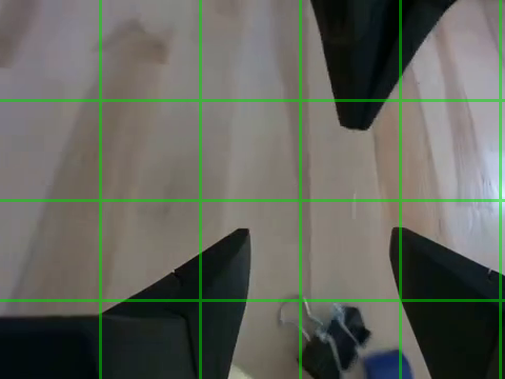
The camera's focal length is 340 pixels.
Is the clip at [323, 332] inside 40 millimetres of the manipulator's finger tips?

Nope.

